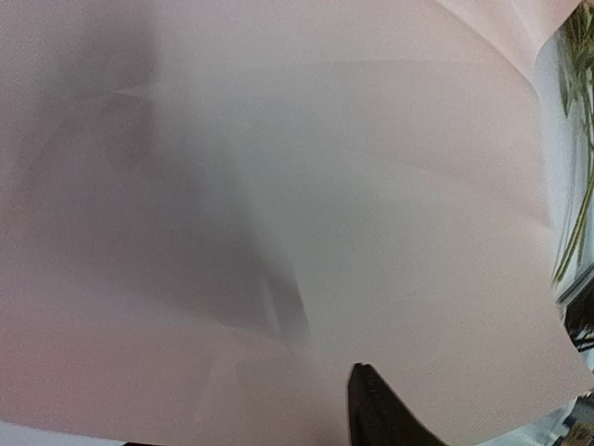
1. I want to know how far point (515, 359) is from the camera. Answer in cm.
25 cm
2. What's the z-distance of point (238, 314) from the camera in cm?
15 cm
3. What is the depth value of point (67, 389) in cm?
12 cm
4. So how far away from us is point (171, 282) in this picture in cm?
13 cm
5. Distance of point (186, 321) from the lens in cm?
14 cm
